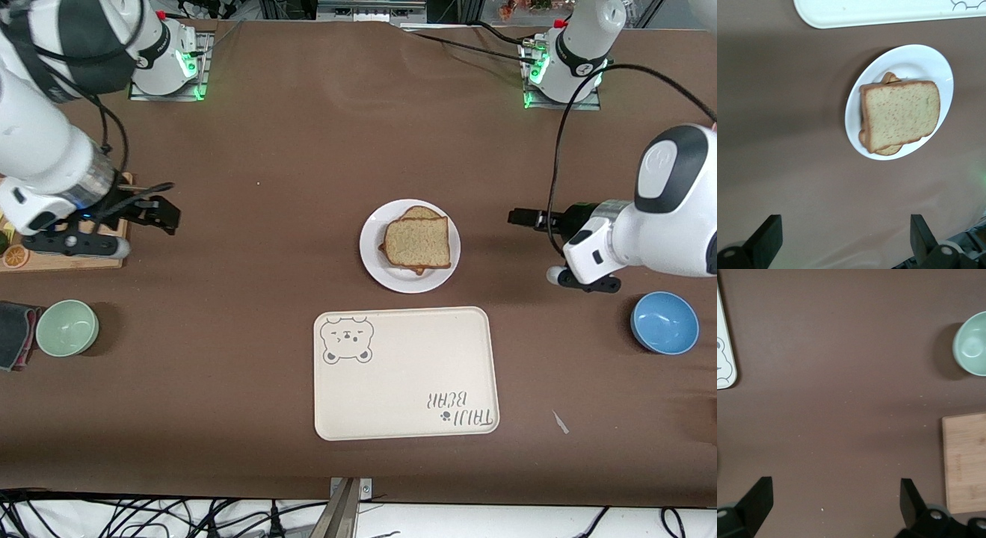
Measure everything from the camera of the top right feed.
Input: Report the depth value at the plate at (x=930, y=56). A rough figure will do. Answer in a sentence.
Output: The estimated depth of the plate at (x=930, y=56) from the camera is 0.36 meters.
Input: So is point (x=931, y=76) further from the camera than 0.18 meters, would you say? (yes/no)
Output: yes
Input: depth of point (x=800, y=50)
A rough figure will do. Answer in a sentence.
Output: The distance between the lens and point (x=800, y=50) is 0.31 meters.
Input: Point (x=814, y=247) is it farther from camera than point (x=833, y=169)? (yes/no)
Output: yes
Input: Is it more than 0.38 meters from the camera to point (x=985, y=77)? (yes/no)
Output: yes
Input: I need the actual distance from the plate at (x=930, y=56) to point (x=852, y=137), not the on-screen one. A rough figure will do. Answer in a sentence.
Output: In the real scene, the plate at (x=930, y=56) and point (x=852, y=137) are separated by 0.19 meters, point to point.
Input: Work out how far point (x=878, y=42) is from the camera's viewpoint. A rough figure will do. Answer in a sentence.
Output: Point (x=878, y=42) lies at roughly 0.34 meters from the camera.
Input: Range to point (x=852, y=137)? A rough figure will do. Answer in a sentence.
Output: The z-distance from the camera to point (x=852, y=137) is 0.38 meters.
